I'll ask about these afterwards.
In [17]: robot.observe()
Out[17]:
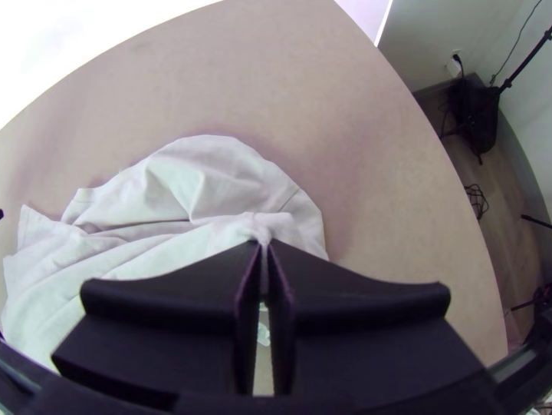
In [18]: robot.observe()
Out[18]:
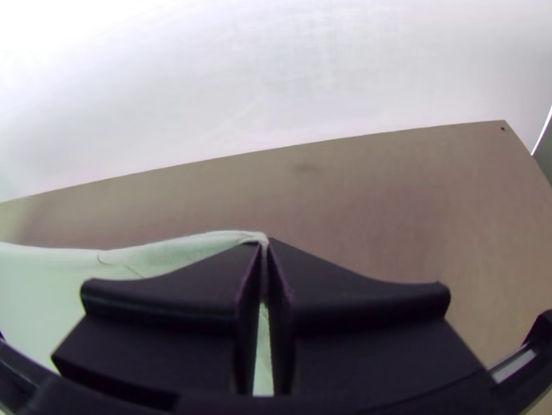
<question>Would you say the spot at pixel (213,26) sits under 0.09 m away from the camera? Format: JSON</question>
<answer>{"answer": false}</answer>
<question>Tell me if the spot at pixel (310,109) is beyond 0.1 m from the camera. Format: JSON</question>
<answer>{"answer": true}</answer>
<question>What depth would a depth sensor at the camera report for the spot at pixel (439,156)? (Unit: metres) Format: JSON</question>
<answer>{"answer_m": 0.251}</answer>
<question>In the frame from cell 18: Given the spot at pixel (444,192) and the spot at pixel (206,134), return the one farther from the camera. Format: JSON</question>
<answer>{"answer": "spot at pixel (206,134)"}</answer>
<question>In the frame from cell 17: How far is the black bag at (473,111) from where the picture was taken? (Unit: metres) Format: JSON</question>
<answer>{"answer_m": 1.026}</answer>
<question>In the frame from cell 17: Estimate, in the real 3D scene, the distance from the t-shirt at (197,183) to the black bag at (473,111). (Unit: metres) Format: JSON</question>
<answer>{"answer_m": 1.445}</answer>
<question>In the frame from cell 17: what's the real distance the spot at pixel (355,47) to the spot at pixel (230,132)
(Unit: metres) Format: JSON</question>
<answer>{"answer_m": 0.201}</answer>
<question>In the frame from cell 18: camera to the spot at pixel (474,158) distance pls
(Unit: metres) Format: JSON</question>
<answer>{"answer_m": 0.239}</answer>
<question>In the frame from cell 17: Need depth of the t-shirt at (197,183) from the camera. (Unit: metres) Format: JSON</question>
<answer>{"answer_m": 0.214}</answer>
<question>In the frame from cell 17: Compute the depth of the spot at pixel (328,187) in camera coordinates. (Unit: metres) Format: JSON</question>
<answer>{"answer_m": 0.254}</answer>
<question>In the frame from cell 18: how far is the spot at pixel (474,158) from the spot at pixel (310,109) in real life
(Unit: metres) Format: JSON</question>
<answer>{"answer_m": 0.210}</answer>
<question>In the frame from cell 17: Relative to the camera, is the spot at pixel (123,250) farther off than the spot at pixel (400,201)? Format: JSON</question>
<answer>{"answer": false}</answer>
